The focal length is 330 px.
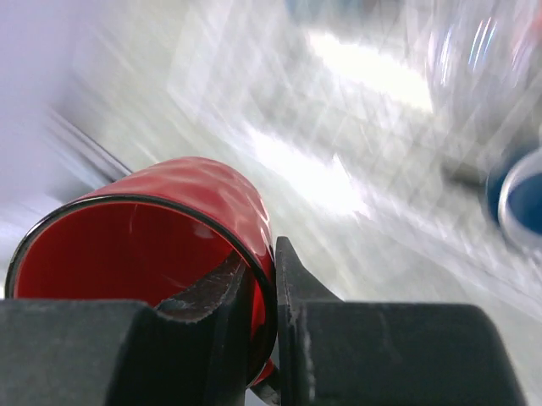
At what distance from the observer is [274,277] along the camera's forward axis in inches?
3.74

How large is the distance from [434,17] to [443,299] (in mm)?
320

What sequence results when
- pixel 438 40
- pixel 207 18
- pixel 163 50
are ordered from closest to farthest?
pixel 438 40, pixel 207 18, pixel 163 50

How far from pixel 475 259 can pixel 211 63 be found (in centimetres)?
44.7

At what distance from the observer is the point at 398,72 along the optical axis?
0.38 metres

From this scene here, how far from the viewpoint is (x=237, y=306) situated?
2.86 inches

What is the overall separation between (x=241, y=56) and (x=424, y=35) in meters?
0.24

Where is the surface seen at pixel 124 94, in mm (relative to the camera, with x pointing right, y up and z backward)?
(-283, 197, -609)

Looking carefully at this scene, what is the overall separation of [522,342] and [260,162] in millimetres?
384

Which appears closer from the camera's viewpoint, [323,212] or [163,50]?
[323,212]

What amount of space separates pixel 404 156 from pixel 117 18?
0.55 m

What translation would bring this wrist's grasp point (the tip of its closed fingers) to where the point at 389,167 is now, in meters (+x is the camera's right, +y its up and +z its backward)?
(0.141, 0.060, -0.253)

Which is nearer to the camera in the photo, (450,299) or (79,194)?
(450,299)

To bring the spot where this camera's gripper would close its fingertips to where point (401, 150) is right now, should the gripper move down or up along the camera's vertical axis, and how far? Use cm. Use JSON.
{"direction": "up", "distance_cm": 7.9}

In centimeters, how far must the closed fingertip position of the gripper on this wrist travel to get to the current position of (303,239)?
32.8

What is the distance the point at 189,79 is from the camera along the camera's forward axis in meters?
0.53

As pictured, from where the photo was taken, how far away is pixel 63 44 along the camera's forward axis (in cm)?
60.3

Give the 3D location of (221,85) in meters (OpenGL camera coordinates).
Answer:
(-0.085, 0.175, -0.502)

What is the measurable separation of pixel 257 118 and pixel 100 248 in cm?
37.0

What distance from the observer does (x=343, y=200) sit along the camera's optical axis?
436 millimetres

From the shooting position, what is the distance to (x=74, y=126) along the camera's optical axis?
694 mm

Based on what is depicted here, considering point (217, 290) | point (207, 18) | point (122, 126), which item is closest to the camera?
point (217, 290)

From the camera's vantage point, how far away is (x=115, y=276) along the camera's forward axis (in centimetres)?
14.6

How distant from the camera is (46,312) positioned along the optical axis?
0.03m

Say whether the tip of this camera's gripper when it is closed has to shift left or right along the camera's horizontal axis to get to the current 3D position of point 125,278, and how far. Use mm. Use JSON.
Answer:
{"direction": "left", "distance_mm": 63}

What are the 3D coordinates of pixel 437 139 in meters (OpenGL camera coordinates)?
(0.180, 0.069, -0.372)

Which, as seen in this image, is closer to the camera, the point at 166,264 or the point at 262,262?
the point at 262,262
